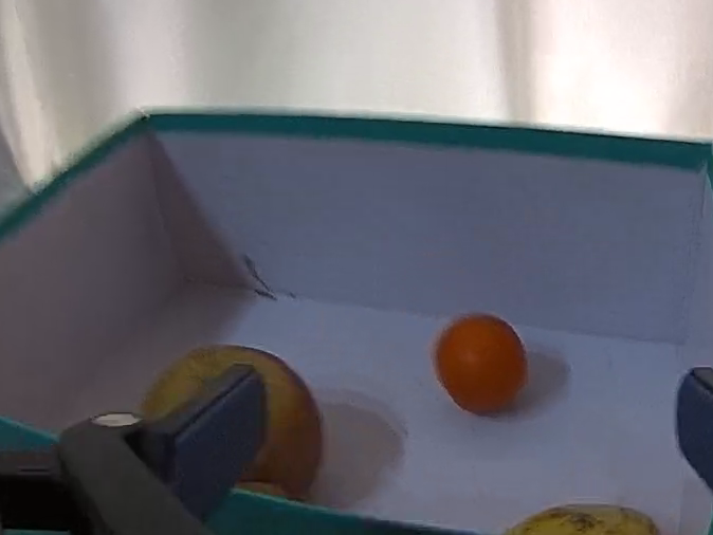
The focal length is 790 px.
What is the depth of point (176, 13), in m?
0.442
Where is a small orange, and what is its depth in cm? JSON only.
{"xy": [477, 355], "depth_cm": 32.4}
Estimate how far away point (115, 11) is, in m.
0.439
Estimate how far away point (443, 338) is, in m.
0.332
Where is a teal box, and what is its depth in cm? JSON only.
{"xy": [318, 240], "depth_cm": 39.1}
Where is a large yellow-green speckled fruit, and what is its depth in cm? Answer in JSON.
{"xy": [289, 456], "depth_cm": 27.0}
